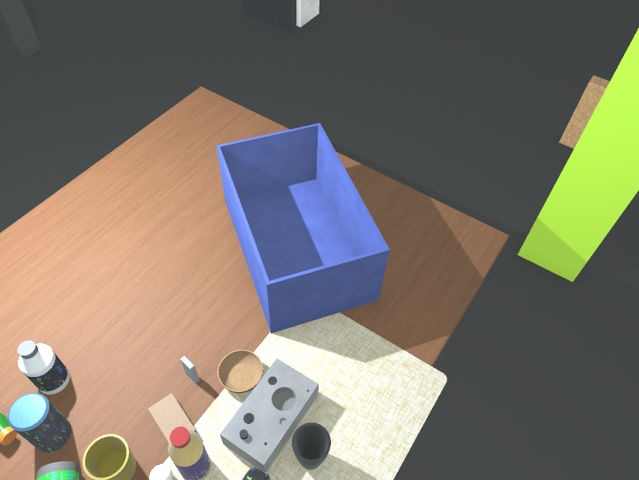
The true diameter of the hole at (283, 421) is 1.4cm.
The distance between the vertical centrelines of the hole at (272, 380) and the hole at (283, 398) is 4.2cm.
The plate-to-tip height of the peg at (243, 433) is 1.0cm.
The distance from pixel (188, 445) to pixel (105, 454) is 21.9cm.
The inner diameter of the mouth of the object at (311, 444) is 5.7cm.
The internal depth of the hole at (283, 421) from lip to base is 0.4cm.
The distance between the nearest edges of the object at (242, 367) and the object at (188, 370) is 3.8cm.
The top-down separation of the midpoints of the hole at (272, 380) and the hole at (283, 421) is 8.1cm.
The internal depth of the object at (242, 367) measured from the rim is 2.4cm.
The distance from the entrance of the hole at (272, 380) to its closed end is 2.1cm.
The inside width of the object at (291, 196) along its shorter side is 23.6cm.
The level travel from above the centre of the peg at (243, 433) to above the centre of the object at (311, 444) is 12.1cm.
